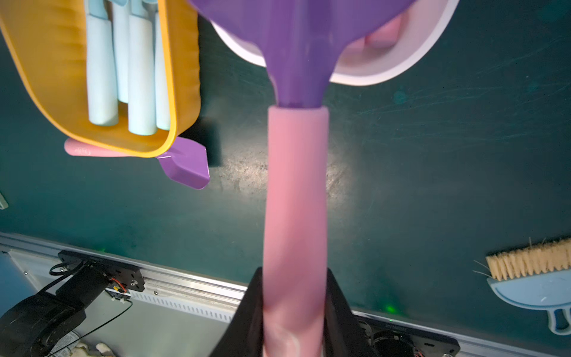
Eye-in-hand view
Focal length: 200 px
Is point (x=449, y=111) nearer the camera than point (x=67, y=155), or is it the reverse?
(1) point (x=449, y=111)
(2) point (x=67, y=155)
(1)
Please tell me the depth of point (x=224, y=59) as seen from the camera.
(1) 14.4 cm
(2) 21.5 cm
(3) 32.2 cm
(2)
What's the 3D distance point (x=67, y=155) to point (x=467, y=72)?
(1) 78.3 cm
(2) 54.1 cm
(2)
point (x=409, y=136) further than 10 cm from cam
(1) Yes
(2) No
(1)
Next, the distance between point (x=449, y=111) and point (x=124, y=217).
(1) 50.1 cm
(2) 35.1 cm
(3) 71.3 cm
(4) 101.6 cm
(1)
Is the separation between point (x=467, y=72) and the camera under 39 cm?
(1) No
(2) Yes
(2)
